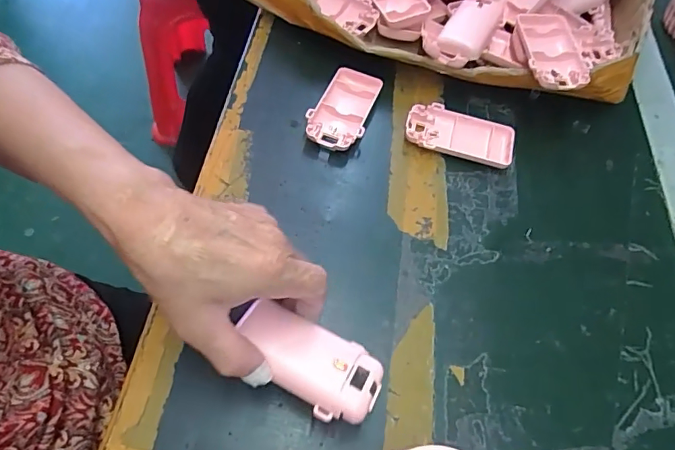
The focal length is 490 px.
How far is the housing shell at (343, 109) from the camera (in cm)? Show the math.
Edges: (356, 70), (325, 148)
Real size ≈ 7.6 cm
Size in the image = √((356 − 325)² + (148 − 70)²) = 84 px
Distance = focal length × real size ÷ size in the image = 490 × 7.6 ÷ 84 = 44.3 cm
